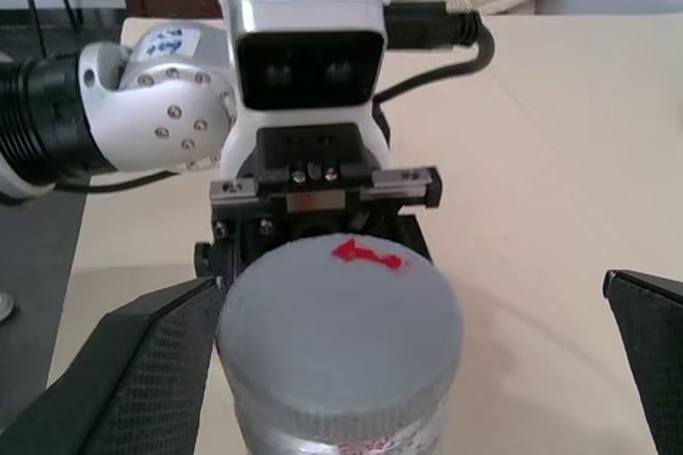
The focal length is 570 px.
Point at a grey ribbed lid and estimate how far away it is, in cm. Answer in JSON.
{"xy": [340, 344], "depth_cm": 10.0}
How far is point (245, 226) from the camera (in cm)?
17.6
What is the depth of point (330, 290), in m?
0.11
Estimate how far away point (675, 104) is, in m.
0.59
